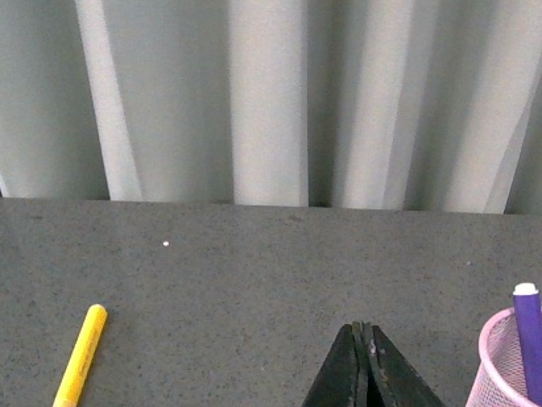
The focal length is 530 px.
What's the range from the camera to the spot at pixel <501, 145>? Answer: approximately 56.3 centimeters
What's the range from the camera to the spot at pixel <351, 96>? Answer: approximately 56.9 centimeters
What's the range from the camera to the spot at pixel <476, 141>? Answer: approximately 57.7 centimeters
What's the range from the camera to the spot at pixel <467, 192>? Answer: approximately 61.2 centimeters
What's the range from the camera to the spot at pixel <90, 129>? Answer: approximately 62.1 centimeters
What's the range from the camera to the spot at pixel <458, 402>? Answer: approximately 37.3 centimeters
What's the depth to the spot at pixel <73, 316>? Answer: approximately 45.2 centimeters
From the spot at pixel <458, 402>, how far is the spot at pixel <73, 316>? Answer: approximately 32.0 centimeters
